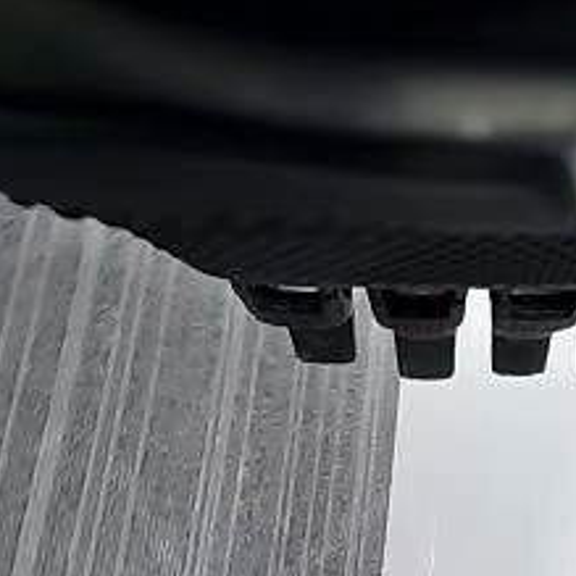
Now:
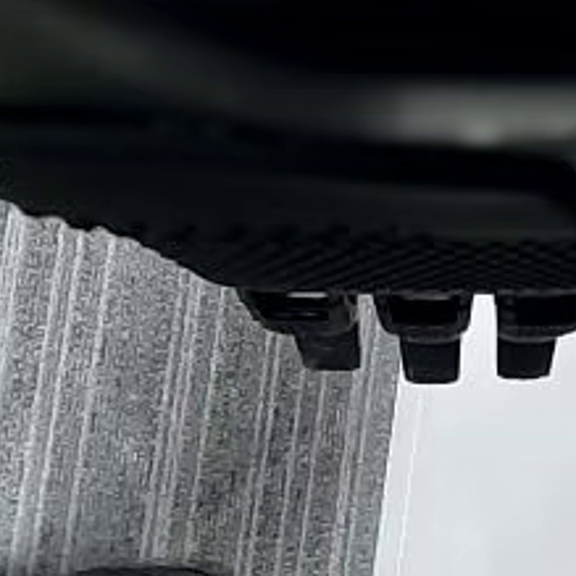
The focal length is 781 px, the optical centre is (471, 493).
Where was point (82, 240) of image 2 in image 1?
[129, 362]
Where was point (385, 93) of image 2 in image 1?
on the gripper
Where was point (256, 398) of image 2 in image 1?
[274, 503]
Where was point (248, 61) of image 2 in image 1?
on the gripper
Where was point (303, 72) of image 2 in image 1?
on the gripper
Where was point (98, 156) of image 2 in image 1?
on the gripper
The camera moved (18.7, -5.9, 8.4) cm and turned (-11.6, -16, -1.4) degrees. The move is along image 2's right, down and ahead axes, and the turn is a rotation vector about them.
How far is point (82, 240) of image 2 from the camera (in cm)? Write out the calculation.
Same point in image 1: (129, 362)
Lens distortion: small
Corrected for the turn = (129, 362) rotated by (11.6, 16, 1.4) degrees = (360, 202)
Shift in x = 360 - 82 = 278 px
Pixels from centre = 360 - 471 = -111 px
Depth = (focal length * move right - pixels from centre * move ahead) / shift = (781 * 18.7 - (-111) * 8.4) / 278 = (14604.7 - (-932.4)) / 278 = 15537.1 / 278 = 55.9 cm
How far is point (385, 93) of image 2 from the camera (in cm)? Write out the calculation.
Same point in image 1: it moves with the camera, so can't triangulate
Estimated depth ≈ 4.9 cm
